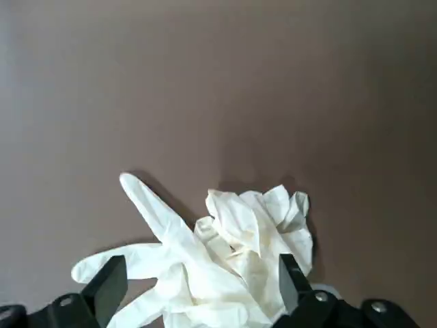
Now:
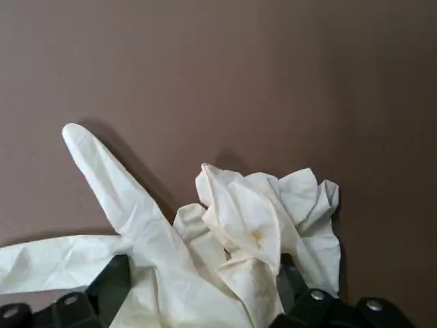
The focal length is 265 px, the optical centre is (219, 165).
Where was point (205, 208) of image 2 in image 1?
[213, 219]
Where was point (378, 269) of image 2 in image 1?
[346, 252]
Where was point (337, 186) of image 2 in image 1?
[306, 195]
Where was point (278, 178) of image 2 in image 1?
[263, 193]
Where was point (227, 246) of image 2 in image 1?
[230, 243]
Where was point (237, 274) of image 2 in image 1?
[238, 261]
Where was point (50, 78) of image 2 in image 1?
[110, 146]
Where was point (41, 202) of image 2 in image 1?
[111, 224]
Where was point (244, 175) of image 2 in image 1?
[238, 194]
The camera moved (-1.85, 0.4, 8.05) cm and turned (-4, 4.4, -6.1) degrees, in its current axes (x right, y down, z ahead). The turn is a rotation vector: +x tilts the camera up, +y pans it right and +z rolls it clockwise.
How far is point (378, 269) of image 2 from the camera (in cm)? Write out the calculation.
In image 1: (346, 252)
Lens distortion: small
With the camera's turn undone = (346, 252) rotated by (4, -4.4, 6.1) degrees = (311, 241)
Disparity in x = 311 - 378 = -67 px
Pixels from centre = 311 - 219 = 92 px
Depth = (focal length · move right - pixels from centre · move ahead) / disparity = (265 · (-1.85) - 92 · 8.05) / (-67) = (-490.25 - 740.6) / (-67) = -1230.85 / (-67) = 18.4 cm
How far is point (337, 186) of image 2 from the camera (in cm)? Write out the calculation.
In image 1: (306, 195)
Lens distortion: small
With the camera's turn undone = (306, 195) rotated by (4, -4.4, 6.1) degrees = (281, 184)
Disparity in x = 281 - 337 = -56 px
Pixels from centre = 281 - 219 = 62 px
Depth = (focal length · move right - pixels from centre · move ahead) / disparity = (265 · (-1.85) - 62 · 8.05) / (-56) = (-490.25 - 499.1) / (-56) = -989.35 / (-56) = 17.7 cm
